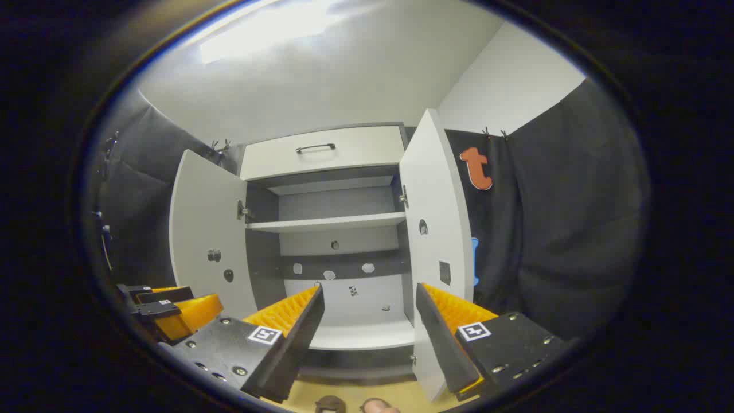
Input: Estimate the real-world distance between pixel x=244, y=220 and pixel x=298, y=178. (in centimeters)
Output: roughly 21.1 cm
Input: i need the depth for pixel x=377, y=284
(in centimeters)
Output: Roughly 67.5 cm.
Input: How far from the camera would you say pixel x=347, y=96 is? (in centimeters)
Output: Maybe 143.9 cm.
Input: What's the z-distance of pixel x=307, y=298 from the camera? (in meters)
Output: It's 0.116 m away.
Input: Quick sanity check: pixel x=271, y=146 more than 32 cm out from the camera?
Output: yes
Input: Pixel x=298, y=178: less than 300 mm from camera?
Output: no
